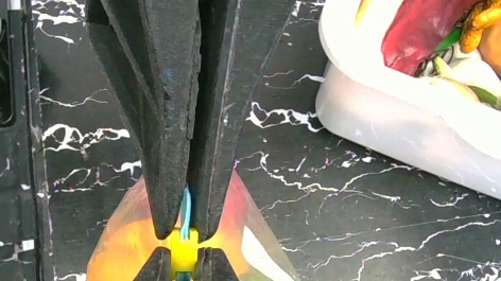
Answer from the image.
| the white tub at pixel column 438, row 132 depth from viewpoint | 35.1 centimetres |
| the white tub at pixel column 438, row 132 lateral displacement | right 18.5 centimetres |
